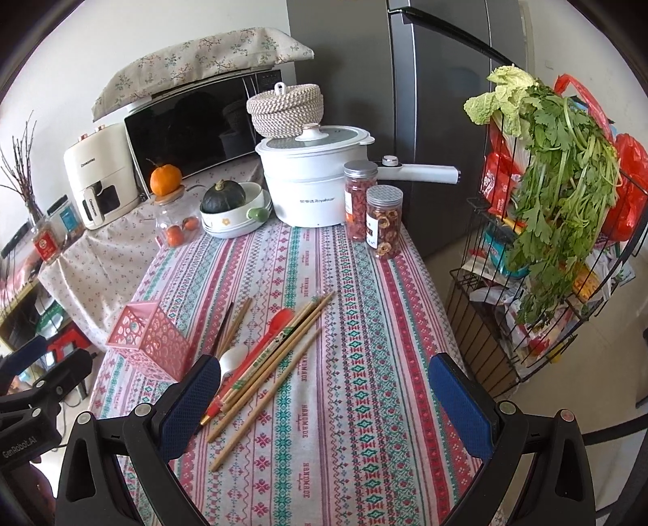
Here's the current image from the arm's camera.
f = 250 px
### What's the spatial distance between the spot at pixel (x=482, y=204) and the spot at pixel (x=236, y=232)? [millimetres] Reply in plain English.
The spot at pixel (x=236, y=232) lies at a distance from the spot at pixel (x=482, y=204) of about 485 mm.

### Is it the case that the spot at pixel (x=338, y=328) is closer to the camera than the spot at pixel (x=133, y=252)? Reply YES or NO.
YES

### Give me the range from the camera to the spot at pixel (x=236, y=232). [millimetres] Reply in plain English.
The spot at pixel (x=236, y=232) appears at a camera distance of 495 mm.

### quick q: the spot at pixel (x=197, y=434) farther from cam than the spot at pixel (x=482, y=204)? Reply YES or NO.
NO

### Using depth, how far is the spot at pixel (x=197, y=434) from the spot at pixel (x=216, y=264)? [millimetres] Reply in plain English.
Taking depth into account, the spot at pixel (x=197, y=434) and the spot at pixel (x=216, y=264) are 323 mm apart.

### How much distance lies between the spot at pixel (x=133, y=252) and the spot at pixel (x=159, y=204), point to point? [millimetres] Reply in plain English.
Measured point to point, the spot at pixel (x=133, y=252) and the spot at pixel (x=159, y=204) are 280 mm apart.

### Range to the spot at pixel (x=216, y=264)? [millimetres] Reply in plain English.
Relative to the camera, the spot at pixel (x=216, y=264) sits at a depth of 460 mm.

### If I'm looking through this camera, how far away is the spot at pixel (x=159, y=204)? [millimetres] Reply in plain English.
In this image, the depth of the spot at pixel (x=159, y=204) is roughly 457 mm.

